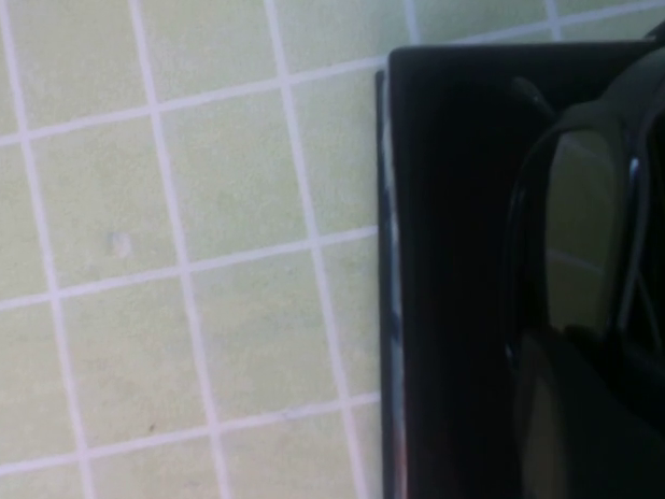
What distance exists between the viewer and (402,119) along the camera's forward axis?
173 millimetres

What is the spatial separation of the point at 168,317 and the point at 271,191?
5.1 cm

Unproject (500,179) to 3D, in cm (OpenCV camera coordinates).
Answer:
(4.4, -1.8, 17.2)

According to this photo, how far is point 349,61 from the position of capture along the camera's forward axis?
8.20 inches

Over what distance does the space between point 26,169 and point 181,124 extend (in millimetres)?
51

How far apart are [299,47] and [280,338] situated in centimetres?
9.2

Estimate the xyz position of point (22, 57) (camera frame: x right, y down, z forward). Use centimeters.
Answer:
(-9.9, -6.1, 21.1)

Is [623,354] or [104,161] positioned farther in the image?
[104,161]

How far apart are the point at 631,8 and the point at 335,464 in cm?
17.0

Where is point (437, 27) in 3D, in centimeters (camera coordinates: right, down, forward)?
(3.3, -7.0, 20.8)

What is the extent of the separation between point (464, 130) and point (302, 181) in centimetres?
5.7

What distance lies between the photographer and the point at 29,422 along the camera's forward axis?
0.206 meters

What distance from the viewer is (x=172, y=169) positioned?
208mm

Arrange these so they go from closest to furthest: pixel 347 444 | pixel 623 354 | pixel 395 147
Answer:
pixel 623 354 < pixel 395 147 < pixel 347 444

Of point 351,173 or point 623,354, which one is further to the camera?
point 351,173

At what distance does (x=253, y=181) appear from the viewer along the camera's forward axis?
0.681 feet

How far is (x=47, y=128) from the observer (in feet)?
0.689

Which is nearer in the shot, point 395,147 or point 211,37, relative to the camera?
point 395,147

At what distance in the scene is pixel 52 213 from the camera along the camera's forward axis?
8.21 inches

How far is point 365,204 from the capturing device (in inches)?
8.12

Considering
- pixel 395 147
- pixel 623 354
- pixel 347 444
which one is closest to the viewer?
pixel 623 354

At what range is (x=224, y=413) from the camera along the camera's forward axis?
20.4 cm

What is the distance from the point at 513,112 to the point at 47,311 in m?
0.152
